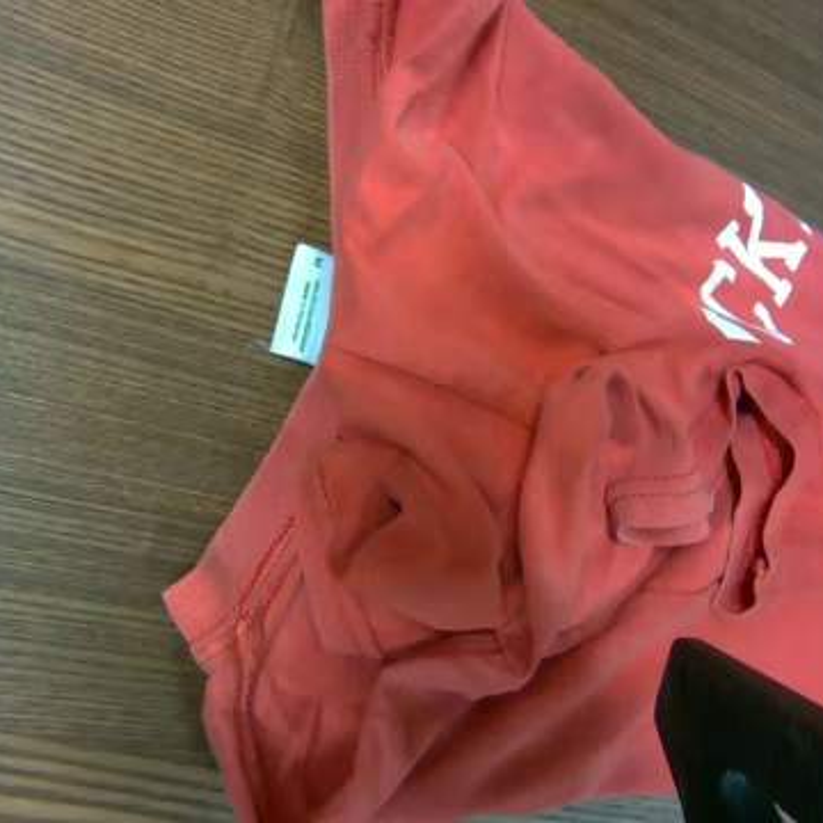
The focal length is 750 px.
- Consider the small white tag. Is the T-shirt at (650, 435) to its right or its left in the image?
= right
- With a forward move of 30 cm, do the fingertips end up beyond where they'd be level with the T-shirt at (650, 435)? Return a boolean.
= True
